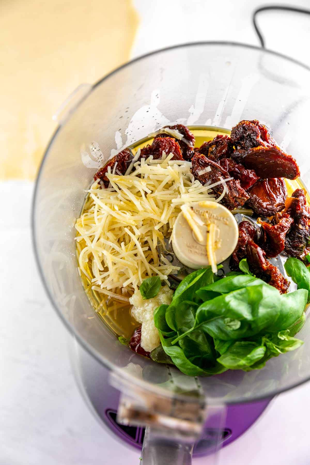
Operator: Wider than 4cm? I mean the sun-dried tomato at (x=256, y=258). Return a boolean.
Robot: False
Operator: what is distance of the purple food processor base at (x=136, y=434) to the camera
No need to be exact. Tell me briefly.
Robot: 37cm or so.
